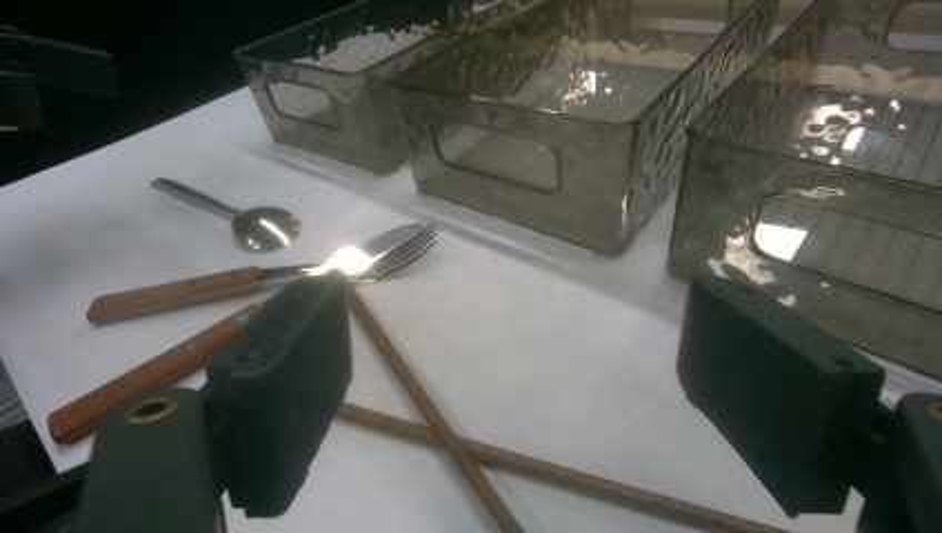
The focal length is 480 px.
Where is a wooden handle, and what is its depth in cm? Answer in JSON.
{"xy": [185, 294], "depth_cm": 26.8}
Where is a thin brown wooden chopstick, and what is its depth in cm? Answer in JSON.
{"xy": [469, 467], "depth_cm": 17.8}
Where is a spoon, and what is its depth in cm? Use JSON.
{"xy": [265, 227], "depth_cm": 32.1}
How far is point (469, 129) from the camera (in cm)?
27.6
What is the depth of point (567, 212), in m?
0.253
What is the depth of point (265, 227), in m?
0.321
